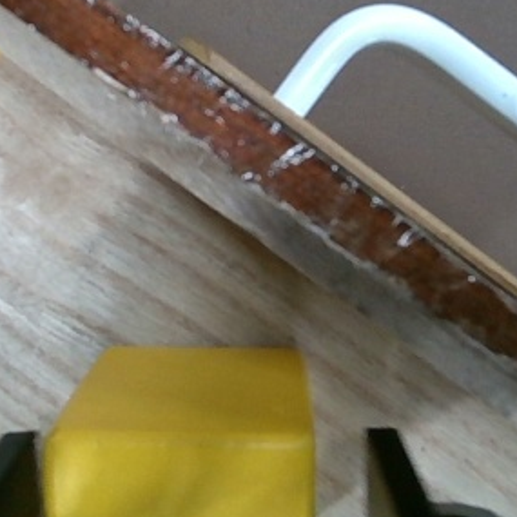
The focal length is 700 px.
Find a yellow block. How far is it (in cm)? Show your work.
Location: (180, 450)
Edges: (46, 489), (312, 489)
Apparent size = 312 − 46 = 266 px
Real size ≈ 4.6 cm
Depth = focal length × real size / apparent size = 700 × 4.6 / 266 = 12.1 cm
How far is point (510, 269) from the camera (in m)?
0.281
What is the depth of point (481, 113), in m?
0.272
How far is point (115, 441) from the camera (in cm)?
12.0
